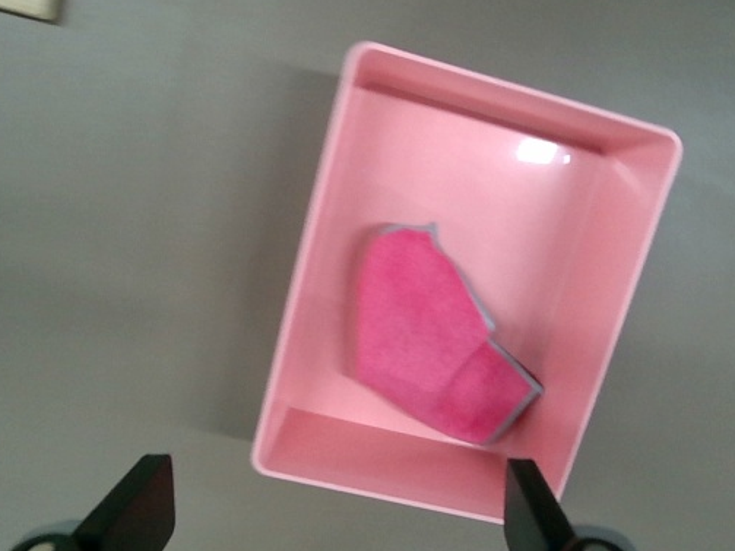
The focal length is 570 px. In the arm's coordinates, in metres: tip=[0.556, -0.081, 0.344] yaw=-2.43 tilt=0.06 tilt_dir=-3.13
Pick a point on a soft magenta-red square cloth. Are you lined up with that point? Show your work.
Soft magenta-red square cloth: pixel (428, 354)
Going straight down, the gripper lands at: (347, 272)
Error right in the picture ≈ 0.070 m
Error up in the picture ≈ -0.074 m
Picture right, in the arm's axes = (cos(yaw), sin(yaw)) = (cos(-2.43), sin(-2.43)) = (-0.757, -0.653)
Picture up, in the arm's axes = (-sin(yaw), cos(yaw)) = (0.653, -0.757)
Move = error right * picture right + error up * picture up = 0.070 * (-0.757, -0.653) + (-0.074) * (0.653, -0.757) = (-0.101, 0.010) m
Target = tip + move = (0.556, -0.081) + (-0.101, 0.010) = (0.455, -0.071) m
Length of the move = sqrt((-0.101)^2 + 0.010^2) = 0.101 m
Lined up (within 0.02 m)? 0.101 >= 0.02, so no
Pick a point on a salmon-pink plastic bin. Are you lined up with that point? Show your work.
Salmon-pink plastic bin: pixel (542, 189)
Going straight down, the gripper lands at: (347, 272)
Error right in the picture ≈ 0.173 m
Error up in the picture ≈ 0.071 m
Picture right, in the arm's axes = (cos(yaw), sin(yaw)) = (cos(-2.43), sin(-2.43)) = (-0.757, -0.653)
Picture up, in the arm's axes = (-sin(yaw), cos(yaw)) = (0.653, -0.757)
Move = error right * picture right + error up * picture up = 0.173 * (-0.757, -0.653) + 0.071 * (0.653, -0.757) = (-0.085, -0.167) m
Target = tip + move = (0.556, -0.081) + (-0.085, -0.167) = (0.471, -0.248) m
Length of the move = sqrt((-0.085)^2 + (-0.167)^2) = 0.187 m
Lined up (within 0.02 m)? 0.187 >= 0.02, so no
